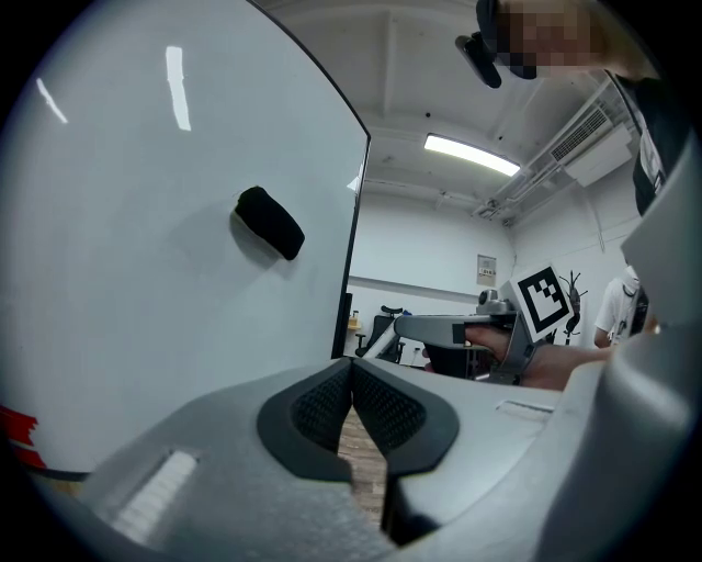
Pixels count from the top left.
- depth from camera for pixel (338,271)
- 42.0 centimetres
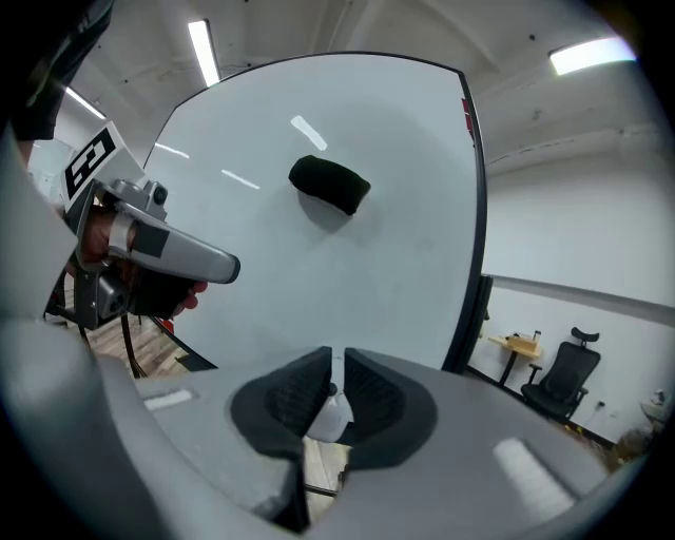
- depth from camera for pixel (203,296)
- 27.2 centimetres
